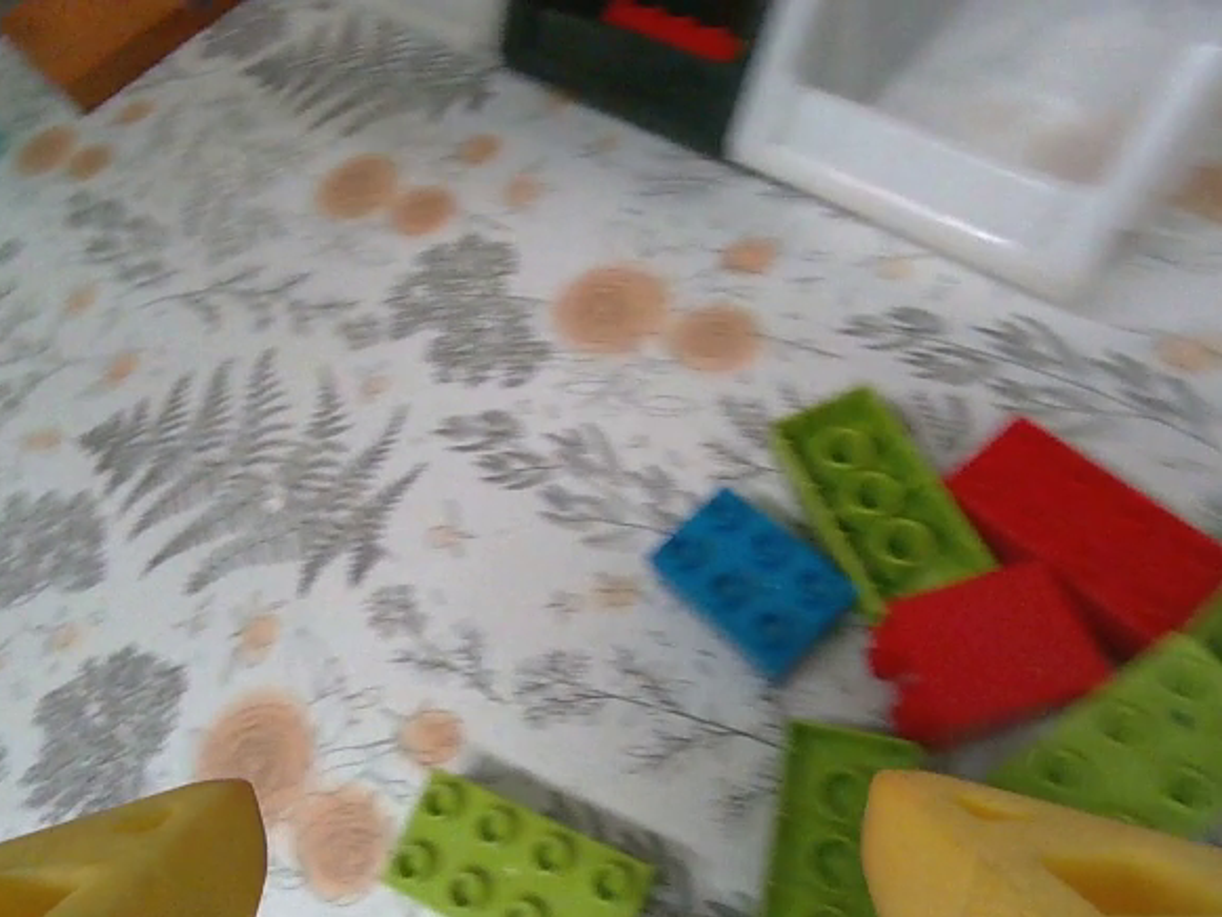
need width of the small blue brick seen at (x=751, y=577)
Measure in cm.
3
What is the longest measurement of the small blue brick seen at (x=751, y=577), in cm?
5
What's the depth of the small blue brick seen at (x=751, y=577) in this frame, in cm?
22
